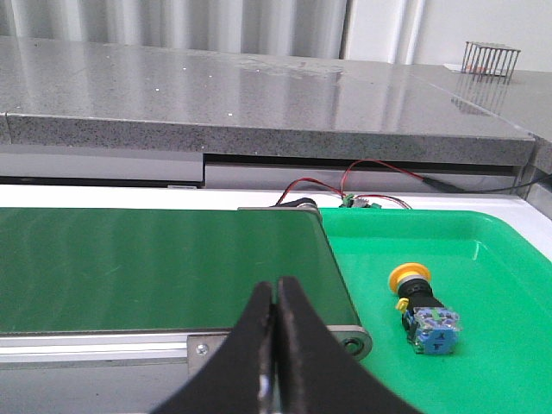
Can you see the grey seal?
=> No.
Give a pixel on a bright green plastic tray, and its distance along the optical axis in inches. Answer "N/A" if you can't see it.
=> (500, 259), 18 inches
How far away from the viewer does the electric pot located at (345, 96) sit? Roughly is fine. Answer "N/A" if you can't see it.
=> N/A
